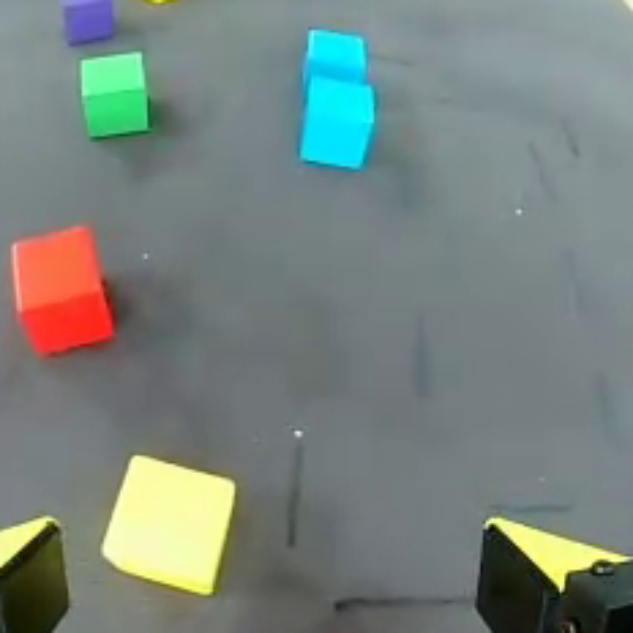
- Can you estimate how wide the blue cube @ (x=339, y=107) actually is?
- Just about 0.030 m.
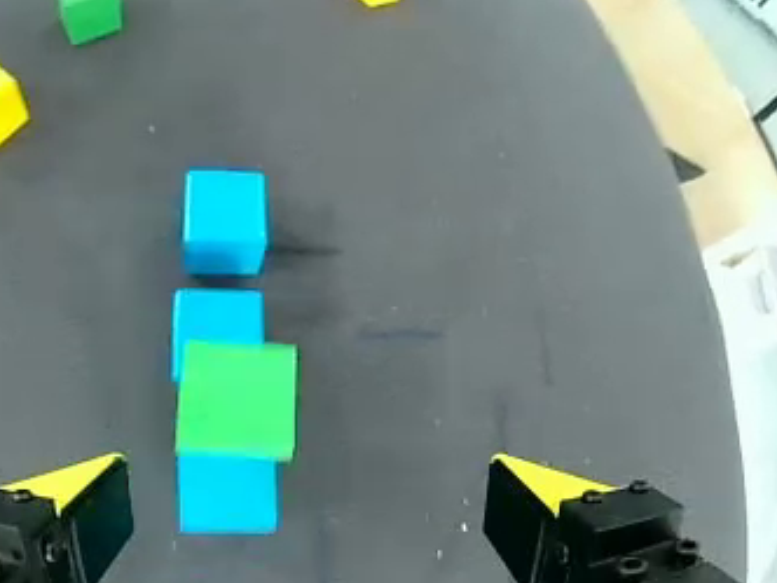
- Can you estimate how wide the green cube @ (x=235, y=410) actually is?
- Just about 0.030 m.
